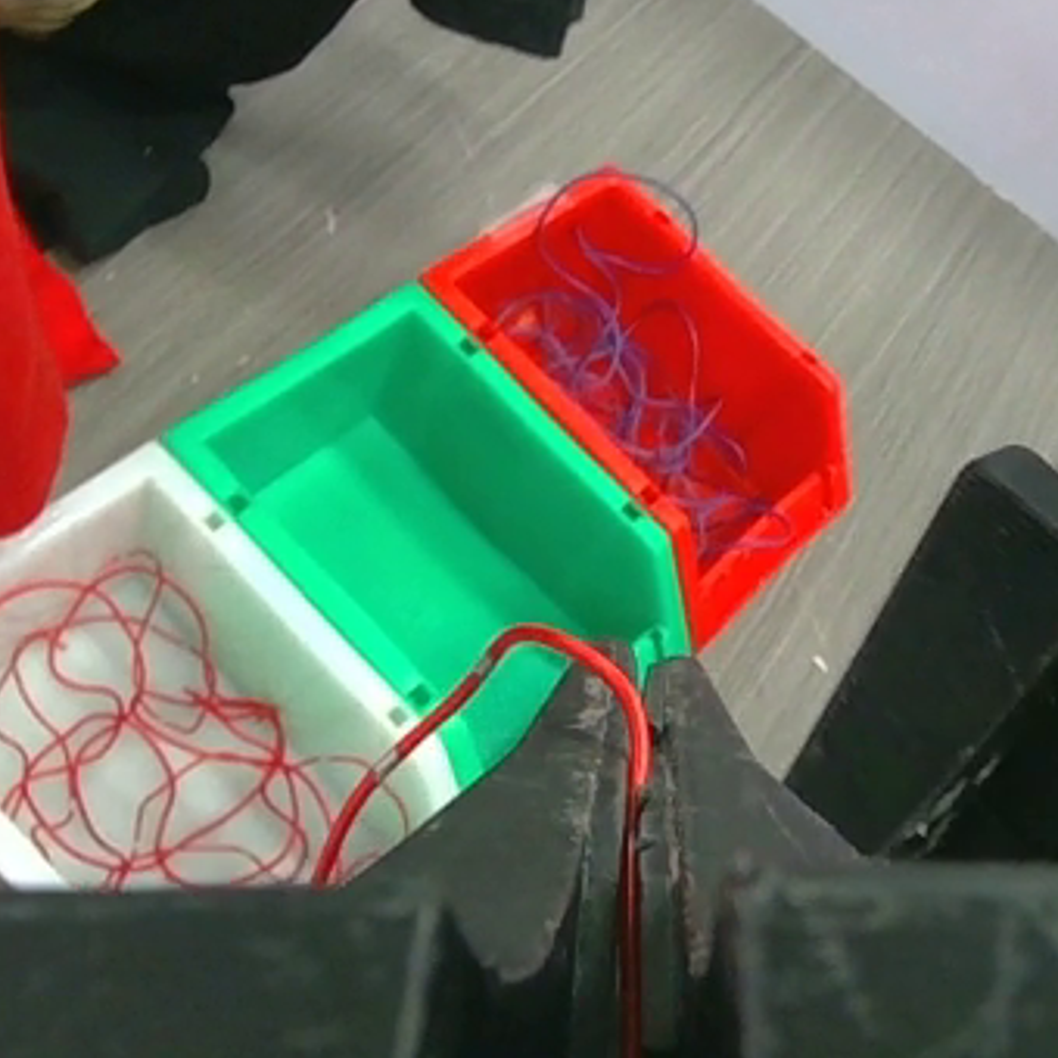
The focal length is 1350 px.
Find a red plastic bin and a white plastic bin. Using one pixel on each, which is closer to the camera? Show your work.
Red plastic bin: pixel (611, 250), depth ≈ 59.1 cm
White plastic bin: pixel (135, 511), depth ≈ 45.2 cm
Depths: 45.2 < 59.1
Closer: white plastic bin
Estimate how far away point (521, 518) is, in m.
0.54
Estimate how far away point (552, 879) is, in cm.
8.0
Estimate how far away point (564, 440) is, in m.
0.51
